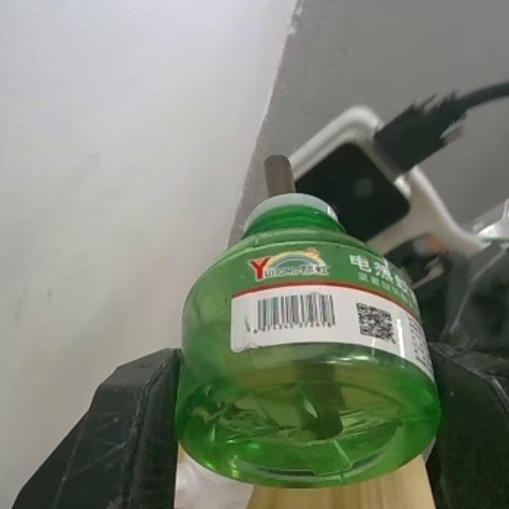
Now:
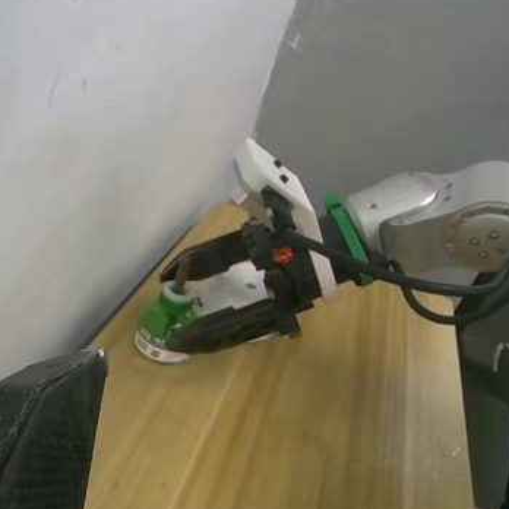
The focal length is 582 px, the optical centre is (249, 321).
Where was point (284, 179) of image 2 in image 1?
moved
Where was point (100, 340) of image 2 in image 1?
out of view
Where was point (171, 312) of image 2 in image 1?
hidden
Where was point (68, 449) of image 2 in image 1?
on the gripper
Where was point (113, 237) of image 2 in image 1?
hidden
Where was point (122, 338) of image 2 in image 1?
out of view
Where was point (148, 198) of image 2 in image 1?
hidden
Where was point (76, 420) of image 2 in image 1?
on the gripper
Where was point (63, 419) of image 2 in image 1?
on the gripper
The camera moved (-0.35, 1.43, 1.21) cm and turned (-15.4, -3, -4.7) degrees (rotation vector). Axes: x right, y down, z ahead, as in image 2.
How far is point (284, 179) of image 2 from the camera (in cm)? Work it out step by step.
Same point in image 1: it moved, so can't triangulate
Depth ~ 33.0 cm
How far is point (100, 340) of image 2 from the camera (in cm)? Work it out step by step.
Same point in image 1: out of view, so can't triangulate
Depth ~ 40.6 cm
